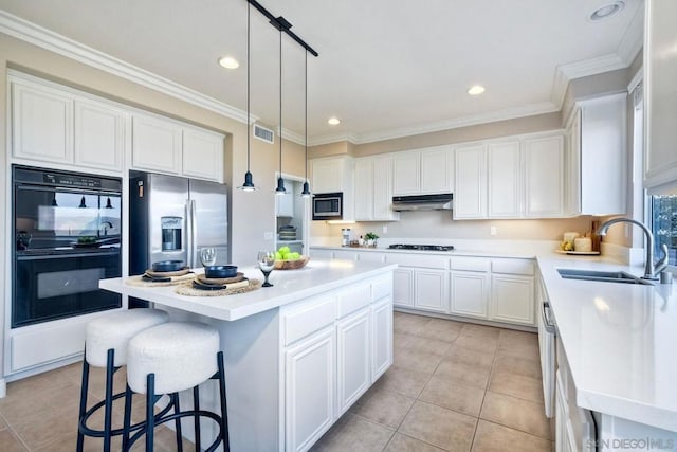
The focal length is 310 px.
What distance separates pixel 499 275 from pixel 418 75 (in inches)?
95.6

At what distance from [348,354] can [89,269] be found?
248cm

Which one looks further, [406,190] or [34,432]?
[406,190]

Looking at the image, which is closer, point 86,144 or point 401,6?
point 401,6

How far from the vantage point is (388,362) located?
249cm

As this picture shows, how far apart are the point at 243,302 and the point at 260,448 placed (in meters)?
0.77

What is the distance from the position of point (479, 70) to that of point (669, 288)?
228cm

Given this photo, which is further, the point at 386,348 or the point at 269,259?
the point at 386,348

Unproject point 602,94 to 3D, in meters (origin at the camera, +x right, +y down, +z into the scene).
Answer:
(2.37, -1.18, 2.76)

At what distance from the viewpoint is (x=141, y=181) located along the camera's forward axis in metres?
3.03

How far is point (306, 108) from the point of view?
12.4 ft

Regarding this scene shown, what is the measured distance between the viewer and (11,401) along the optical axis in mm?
2148

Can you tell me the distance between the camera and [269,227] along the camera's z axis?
445 centimetres

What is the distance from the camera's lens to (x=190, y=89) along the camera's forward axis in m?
3.37

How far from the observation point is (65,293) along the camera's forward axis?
262cm

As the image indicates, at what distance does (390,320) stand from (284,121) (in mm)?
3218

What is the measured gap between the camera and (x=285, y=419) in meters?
1.43

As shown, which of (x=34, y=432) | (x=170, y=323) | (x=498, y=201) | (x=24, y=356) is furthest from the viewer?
(x=498, y=201)

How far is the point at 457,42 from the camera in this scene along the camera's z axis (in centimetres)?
250

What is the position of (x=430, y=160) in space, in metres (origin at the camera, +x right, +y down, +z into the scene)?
(1.32, -0.95, 4.43)

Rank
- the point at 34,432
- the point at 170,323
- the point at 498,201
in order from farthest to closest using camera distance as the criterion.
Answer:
the point at 498,201 → the point at 34,432 → the point at 170,323

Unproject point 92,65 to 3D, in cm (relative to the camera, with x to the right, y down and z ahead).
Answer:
(-215, -140, 268)

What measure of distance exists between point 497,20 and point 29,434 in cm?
407
